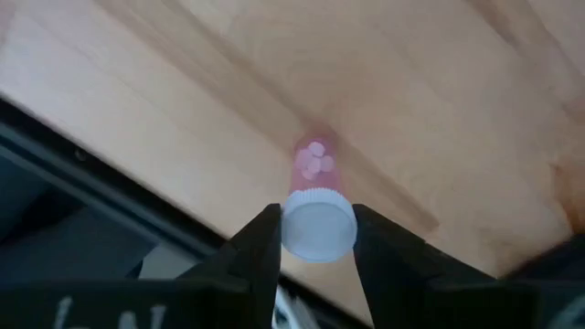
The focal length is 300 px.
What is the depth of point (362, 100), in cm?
14.4
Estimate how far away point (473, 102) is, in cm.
14.3
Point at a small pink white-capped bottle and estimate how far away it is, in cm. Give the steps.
Position in the image: (320, 224)
Edges: (287, 199), (345, 199)
Size in the image = 345 - 287 = 58 px
Actual size: about 1.9 cm
Depth = focal length * actual size / size in the image = 300 * 1.9 / 58 = 9.8 cm
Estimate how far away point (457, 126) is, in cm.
14.9
